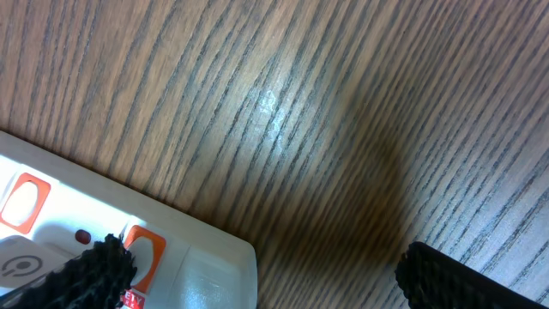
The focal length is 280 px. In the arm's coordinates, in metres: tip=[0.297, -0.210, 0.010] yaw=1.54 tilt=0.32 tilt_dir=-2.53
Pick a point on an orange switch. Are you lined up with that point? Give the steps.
Orange switch: pixel (147, 249)
Where the gripper would land: (281, 231)
Error right in the picture ≈ -0.047 m
Error up in the picture ≈ -0.002 m
Picture right, in the arm's axes = (cos(yaw), sin(yaw)) = (cos(1.54), sin(1.54)) = (0.031, 1.000)
Picture up, in the arm's axes = (-sin(yaw), cos(yaw)) = (-1.000, 0.031)
Move = error right × picture right + error up × picture up = -0.047 × (0.031, 1.000) + (-0.002) × (-1.000, 0.031) = (0.001, -0.047) m
New position = tip + move = (0.297, -0.210) + (0.001, -0.047) = (0.298, -0.257) m
Length of the move = √(0.001² + (-0.047)²) = 0.047 m
Lined up (within 0.02 m)? 0.047 ≥ 0.02, so no
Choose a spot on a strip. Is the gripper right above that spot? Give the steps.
Strip: pixel (206, 266)
Where the gripper would land: (281, 231)
Error right in the picture ≈ -0.024 m
Error up in the picture ≈ -0.007 m
Picture right, in the arm's axes = (cos(yaw), sin(yaw)) = (cos(1.54), sin(1.54)) = (0.031, 1.000)
Picture up, in the arm's axes = (-sin(yaw), cos(yaw)) = (-1.000, 0.031)
Move = error right × picture right + error up × picture up = -0.024 × (0.031, 1.000) + (-0.007) × (-1.000, 0.031) = (0.006, -0.024) m
New position = tip + move = (0.297, -0.210) + (0.006, -0.024) = (0.303, -0.234) m
Length of the move = √(0.006² + (-0.024)²) = 0.025 m
Lined up (within 0.02 m)? 0.025 ≥ 0.02, so no
